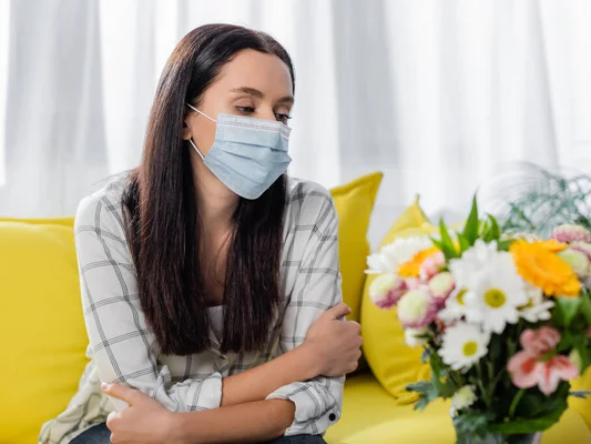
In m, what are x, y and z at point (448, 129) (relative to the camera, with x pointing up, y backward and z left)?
(0.29, -2.47, -0.48)

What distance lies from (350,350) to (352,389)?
51 centimetres

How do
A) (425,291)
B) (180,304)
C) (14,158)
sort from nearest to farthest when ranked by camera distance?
(425,291)
(180,304)
(14,158)

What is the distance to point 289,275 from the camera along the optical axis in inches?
60.1

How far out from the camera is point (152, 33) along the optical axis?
2407 millimetres

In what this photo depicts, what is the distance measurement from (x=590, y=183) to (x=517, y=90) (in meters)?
0.36

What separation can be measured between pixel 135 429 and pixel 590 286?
77 cm

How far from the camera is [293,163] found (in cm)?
245

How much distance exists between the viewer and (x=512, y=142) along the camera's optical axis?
2465 mm

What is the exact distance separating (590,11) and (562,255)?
183cm

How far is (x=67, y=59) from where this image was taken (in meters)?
2.37

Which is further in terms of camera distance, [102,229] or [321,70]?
[321,70]

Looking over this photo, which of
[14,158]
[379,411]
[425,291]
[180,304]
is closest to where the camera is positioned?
[425,291]

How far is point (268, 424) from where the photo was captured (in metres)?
1.32

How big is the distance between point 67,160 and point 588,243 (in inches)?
69.2

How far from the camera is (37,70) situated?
2343mm

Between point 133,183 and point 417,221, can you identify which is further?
point 417,221

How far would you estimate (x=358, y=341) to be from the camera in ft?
4.75

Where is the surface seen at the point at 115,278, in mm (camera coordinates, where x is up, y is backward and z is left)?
(-101, -1428, 323)

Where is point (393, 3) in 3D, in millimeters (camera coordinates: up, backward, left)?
(684, -2482, -306)

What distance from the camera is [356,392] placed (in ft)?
6.14

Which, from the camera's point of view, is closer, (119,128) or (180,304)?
(180,304)

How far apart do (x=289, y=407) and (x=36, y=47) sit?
1.51 metres
